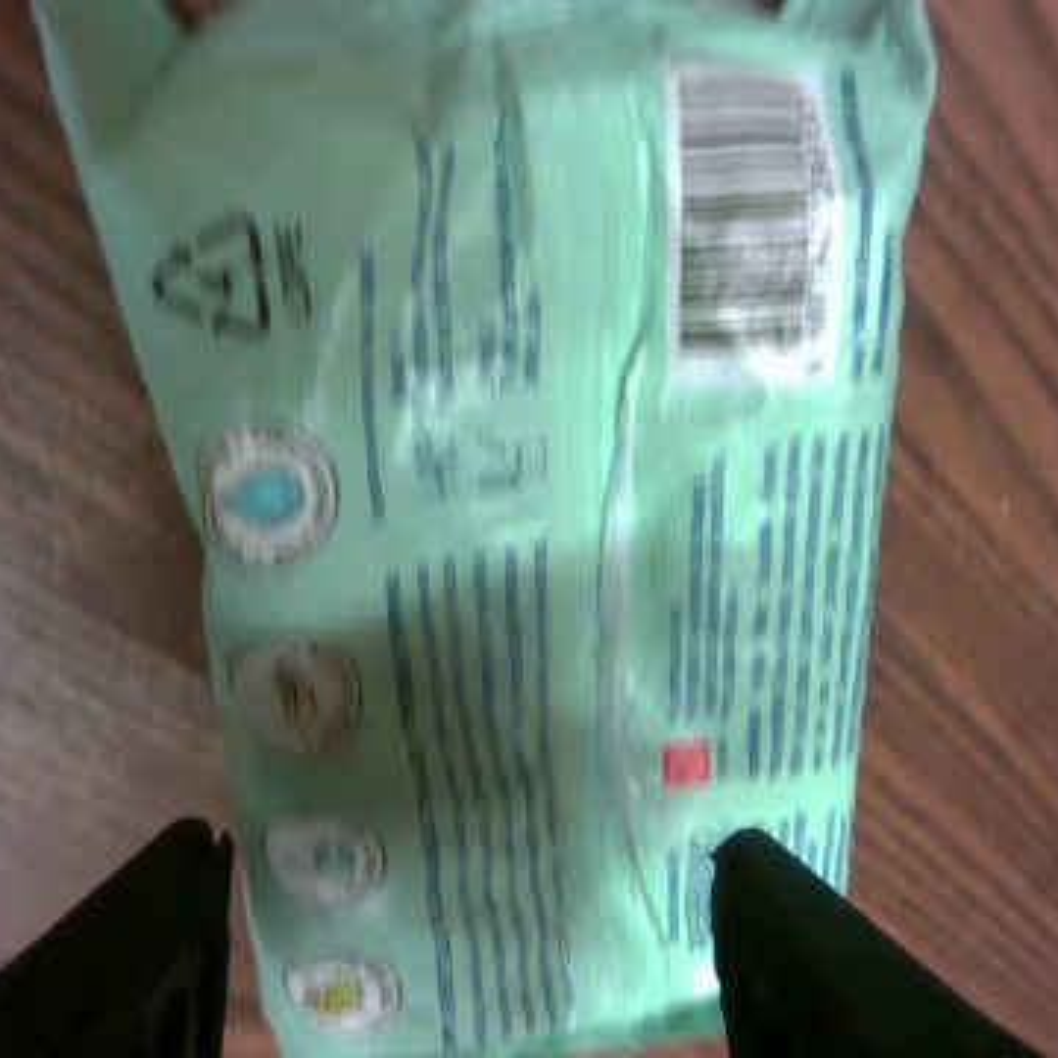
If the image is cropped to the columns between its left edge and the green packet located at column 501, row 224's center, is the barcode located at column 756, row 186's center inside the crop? no
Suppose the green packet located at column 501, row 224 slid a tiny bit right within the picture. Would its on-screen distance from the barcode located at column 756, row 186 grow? no
